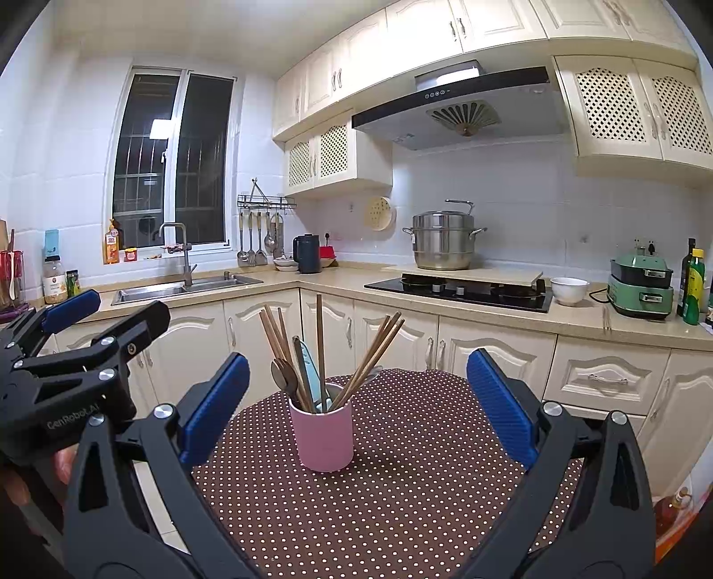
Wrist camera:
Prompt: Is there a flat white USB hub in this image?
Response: No.

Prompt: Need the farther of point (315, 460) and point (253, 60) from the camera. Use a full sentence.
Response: As for point (315, 460) and point (253, 60), the farther away is point (253, 60).

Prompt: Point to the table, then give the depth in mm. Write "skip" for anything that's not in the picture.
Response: (401, 490), 267 mm

